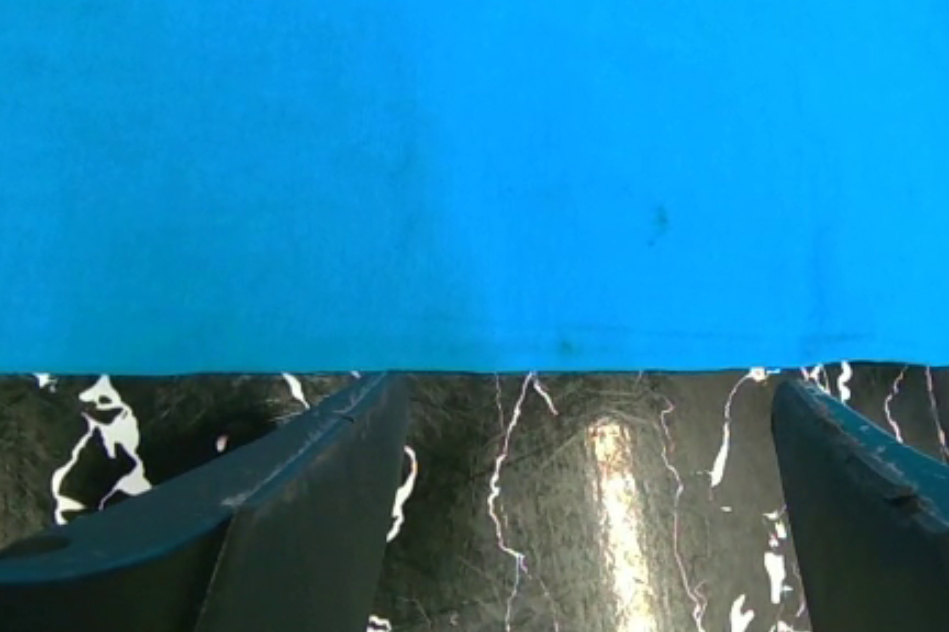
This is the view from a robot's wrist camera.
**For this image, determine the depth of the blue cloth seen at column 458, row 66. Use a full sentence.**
The blue cloth seen at column 458, row 66 is at a depth of 0.232 m.

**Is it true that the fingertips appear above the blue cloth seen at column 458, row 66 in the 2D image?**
No.

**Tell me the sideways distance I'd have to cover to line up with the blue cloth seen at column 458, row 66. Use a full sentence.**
Measured left/right from the fingertips, the blue cloth seen at column 458, row 66 sits 0.038 m to the left.

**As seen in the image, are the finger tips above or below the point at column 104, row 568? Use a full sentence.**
In the image, the finger tips are above the point at column 104, row 568.

